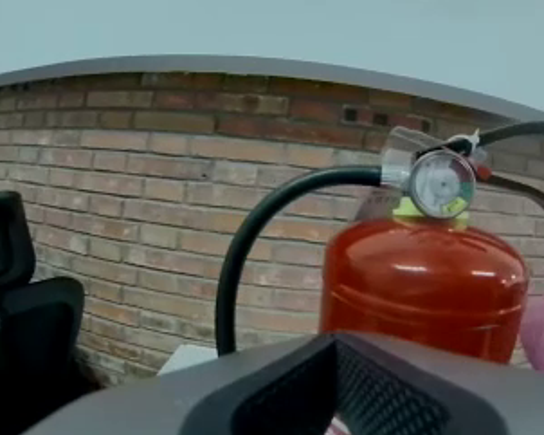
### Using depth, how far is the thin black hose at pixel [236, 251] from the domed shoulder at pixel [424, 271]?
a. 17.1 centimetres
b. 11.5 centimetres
b.

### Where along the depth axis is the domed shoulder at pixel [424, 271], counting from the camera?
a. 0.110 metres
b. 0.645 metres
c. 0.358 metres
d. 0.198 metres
a.

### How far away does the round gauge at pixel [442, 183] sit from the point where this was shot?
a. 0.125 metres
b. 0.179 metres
a.

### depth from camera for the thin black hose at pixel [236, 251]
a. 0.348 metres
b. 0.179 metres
b.

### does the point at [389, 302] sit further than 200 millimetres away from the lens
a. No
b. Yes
a.

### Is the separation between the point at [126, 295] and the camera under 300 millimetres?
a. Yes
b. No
b.

